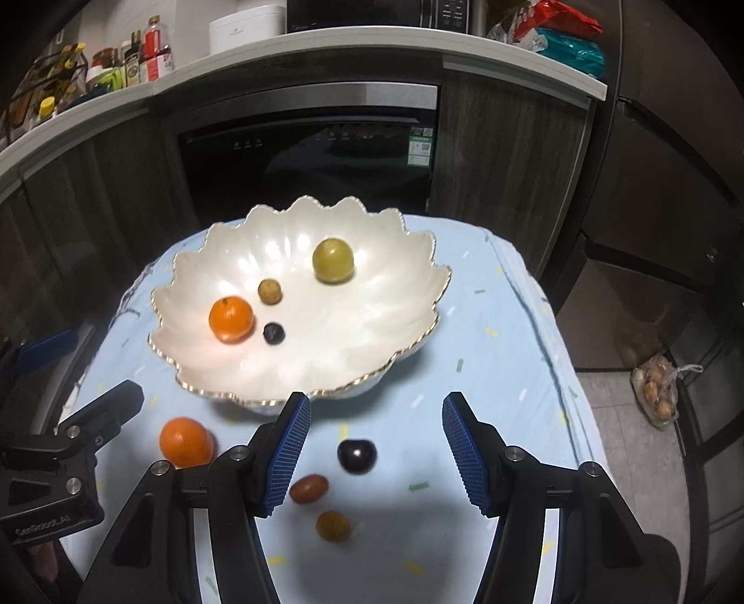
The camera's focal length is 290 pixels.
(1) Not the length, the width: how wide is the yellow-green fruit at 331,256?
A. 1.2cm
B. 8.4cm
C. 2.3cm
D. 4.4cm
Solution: D
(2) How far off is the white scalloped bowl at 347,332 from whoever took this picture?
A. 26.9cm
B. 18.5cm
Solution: A
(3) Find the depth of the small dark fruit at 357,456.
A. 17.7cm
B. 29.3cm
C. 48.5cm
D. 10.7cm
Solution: A
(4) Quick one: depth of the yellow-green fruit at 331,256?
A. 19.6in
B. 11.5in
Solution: B
